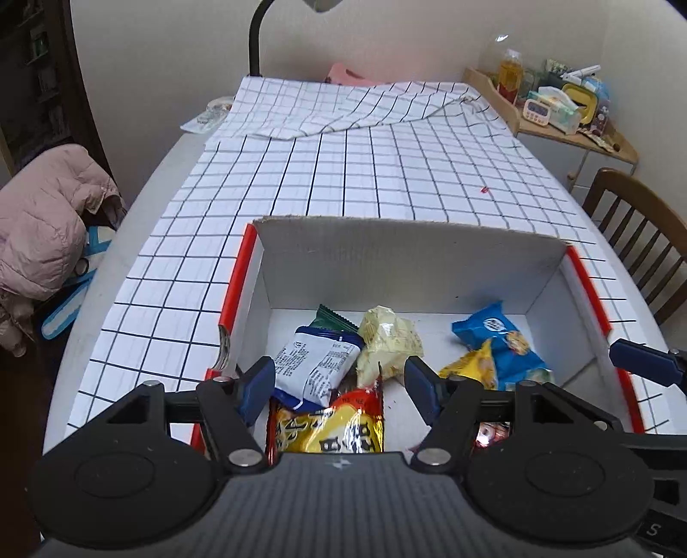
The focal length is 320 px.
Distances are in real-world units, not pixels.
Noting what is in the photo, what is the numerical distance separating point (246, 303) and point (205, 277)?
0.519ft

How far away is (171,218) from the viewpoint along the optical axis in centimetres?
40.1

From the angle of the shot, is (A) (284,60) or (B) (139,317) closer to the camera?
(B) (139,317)

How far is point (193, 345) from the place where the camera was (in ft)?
0.92

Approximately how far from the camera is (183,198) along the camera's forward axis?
1.415ft

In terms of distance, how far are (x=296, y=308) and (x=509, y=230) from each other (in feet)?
0.67

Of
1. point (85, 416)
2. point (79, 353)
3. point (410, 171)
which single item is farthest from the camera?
point (410, 171)

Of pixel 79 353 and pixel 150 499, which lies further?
pixel 79 353

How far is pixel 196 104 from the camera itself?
2.659 feet

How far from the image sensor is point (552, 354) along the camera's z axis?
9.86 inches

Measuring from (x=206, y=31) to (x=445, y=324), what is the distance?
96.4 cm

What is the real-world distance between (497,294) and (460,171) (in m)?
0.30

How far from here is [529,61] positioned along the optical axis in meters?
0.71

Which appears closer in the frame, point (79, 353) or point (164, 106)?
point (79, 353)

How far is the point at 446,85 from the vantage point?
69.5 centimetres

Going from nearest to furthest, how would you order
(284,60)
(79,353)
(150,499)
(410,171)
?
(150,499) → (79,353) → (410,171) → (284,60)

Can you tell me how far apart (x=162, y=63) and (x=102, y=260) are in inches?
29.47

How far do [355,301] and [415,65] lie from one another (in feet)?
2.86

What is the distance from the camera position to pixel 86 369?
0.25 m

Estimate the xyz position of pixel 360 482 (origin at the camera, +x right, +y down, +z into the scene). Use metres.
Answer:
(0.004, 0.037, 0.053)

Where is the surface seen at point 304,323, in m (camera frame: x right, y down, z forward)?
(-0.034, 0.036, 0.298)

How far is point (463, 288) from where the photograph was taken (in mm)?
282

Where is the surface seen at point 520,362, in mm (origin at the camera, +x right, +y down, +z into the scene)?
(155, 66, 241)
